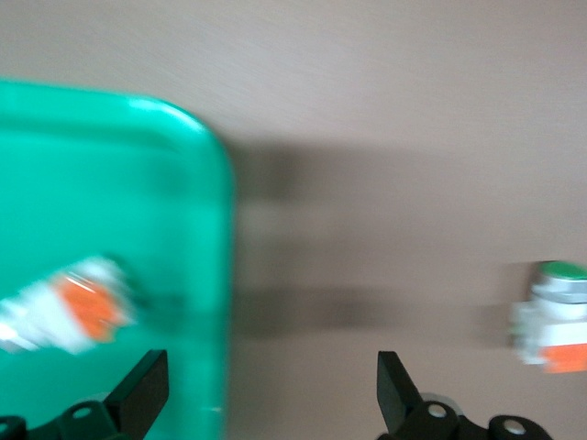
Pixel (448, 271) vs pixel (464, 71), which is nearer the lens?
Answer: Pixel (464, 71)
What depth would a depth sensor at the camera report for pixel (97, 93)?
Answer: 15.1 cm
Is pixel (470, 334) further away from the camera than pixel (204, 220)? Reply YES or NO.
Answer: YES
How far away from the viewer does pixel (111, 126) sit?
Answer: 16.1 cm
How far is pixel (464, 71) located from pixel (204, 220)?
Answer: 15.7 cm
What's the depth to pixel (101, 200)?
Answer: 19.3 cm
